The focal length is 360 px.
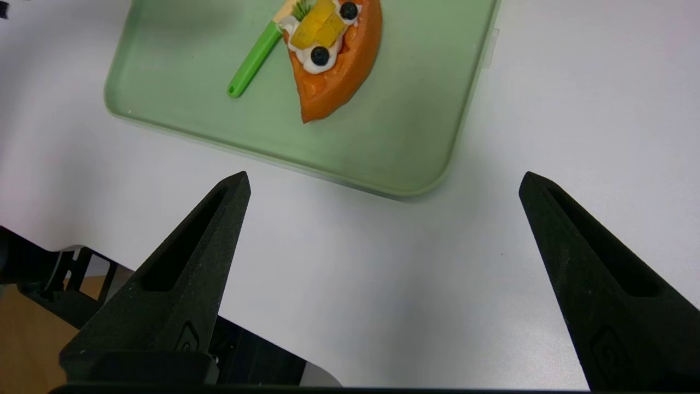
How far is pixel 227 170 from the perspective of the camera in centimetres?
32.6

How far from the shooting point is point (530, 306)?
0.753 feet

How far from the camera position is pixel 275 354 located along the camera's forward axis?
1.028ft

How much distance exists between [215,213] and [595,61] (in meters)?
0.26

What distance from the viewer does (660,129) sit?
0.716 ft

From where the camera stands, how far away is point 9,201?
43.5cm

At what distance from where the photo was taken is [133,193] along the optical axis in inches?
14.36

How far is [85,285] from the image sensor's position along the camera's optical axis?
0.55 metres

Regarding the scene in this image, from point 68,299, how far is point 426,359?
57.0cm

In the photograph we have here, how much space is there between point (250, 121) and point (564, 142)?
25.4 centimetres

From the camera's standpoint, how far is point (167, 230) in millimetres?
343

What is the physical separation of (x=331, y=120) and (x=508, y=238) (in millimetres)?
164

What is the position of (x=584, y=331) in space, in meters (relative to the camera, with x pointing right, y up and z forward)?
(0.052, -0.030, 0.079)

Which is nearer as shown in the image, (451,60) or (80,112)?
(451,60)

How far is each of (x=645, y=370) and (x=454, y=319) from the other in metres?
0.19

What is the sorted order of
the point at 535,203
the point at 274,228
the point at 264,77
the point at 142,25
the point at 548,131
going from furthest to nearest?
1. the point at 142,25
2. the point at 264,77
3. the point at 274,228
4. the point at 548,131
5. the point at 535,203

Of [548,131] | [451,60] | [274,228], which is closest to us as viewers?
[548,131]

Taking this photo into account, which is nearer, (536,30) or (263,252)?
(536,30)

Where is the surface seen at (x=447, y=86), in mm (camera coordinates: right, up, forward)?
(71, 85, 267)

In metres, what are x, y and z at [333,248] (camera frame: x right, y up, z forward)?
(-0.015, -0.039, 0.281)

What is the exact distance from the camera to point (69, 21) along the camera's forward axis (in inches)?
17.32

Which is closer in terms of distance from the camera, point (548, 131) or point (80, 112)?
point (548, 131)

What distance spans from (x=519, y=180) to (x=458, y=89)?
3.17 inches
